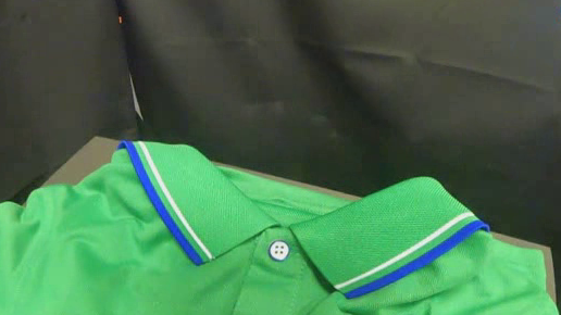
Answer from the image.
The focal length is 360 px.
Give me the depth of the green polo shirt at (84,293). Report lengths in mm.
Roughly 142 mm.
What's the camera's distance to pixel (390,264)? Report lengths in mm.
It's 139 mm away.
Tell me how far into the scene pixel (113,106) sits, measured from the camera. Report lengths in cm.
68.1 cm or so.
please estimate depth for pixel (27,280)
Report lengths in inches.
About 5.8 in.
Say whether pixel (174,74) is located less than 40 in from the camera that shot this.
yes
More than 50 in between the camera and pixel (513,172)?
no
